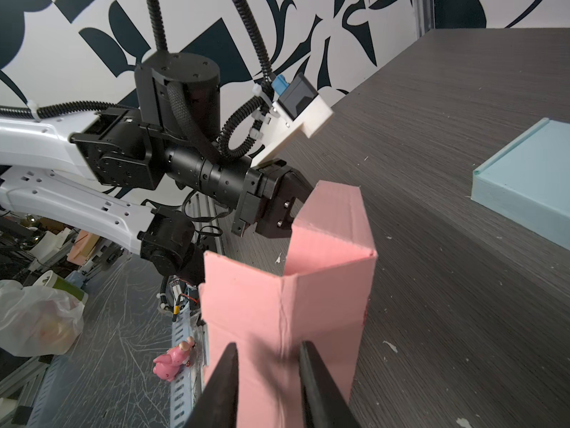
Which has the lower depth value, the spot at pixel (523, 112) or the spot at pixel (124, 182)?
spot at pixel (124, 182)
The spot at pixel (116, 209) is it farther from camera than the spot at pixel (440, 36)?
Nope
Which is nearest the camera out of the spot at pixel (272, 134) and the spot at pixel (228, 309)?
spot at pixel (228, 309)
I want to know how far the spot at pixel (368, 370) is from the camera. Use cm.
26.4
